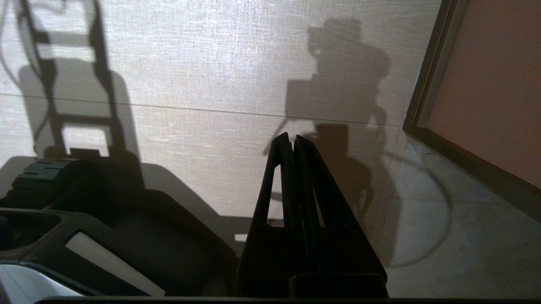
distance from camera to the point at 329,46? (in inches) 15.3 inches from the camera.
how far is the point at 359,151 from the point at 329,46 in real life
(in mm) About 169 millimeters, straight-line.
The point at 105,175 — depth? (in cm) Roughly 47.3 centimeters.
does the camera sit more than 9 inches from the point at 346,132 Yes
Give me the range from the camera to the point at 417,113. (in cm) Maybe 39.3 centimeters.
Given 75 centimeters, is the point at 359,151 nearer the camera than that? Yes
